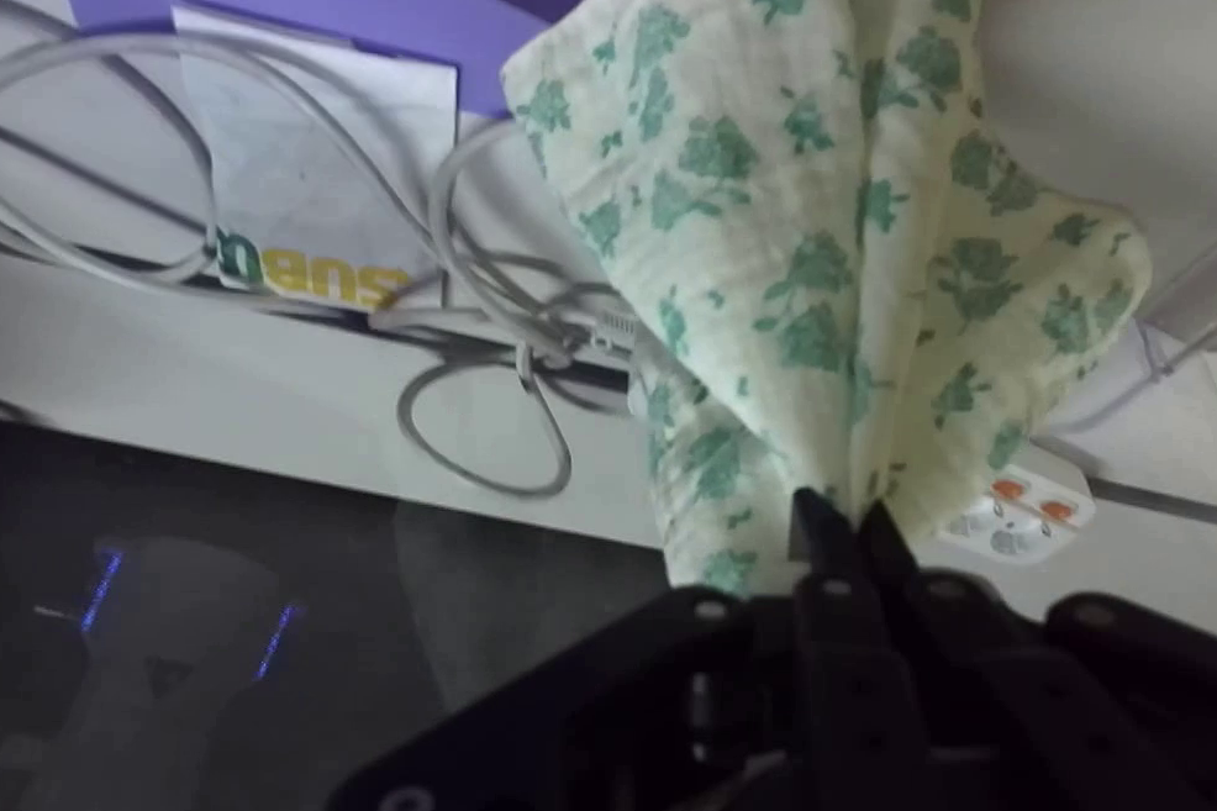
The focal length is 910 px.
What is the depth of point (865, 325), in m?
0.16
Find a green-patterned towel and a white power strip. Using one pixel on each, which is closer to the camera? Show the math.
Green-patterned towel: at (879, 291), depth ≈ 15.9 cm
White power strip: at (1027, 516), depth ≈ 58.5 cm
Compare the depths: 15.9 < 58.5
Closer to the camera: green-patterned towel
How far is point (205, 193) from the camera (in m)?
0.47
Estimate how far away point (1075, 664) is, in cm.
10.2
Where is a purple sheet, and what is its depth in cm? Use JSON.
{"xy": [441, 41], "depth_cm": 40.8}
